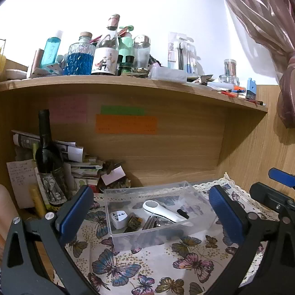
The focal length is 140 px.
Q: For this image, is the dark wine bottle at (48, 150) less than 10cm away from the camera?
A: No
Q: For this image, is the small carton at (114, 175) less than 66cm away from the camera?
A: Yes
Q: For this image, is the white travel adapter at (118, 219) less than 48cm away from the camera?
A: Yes
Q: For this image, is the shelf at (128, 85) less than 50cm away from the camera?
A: Yes
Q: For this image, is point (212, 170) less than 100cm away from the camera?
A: Yes
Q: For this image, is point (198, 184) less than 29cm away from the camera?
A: No
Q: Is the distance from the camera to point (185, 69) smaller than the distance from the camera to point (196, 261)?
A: No
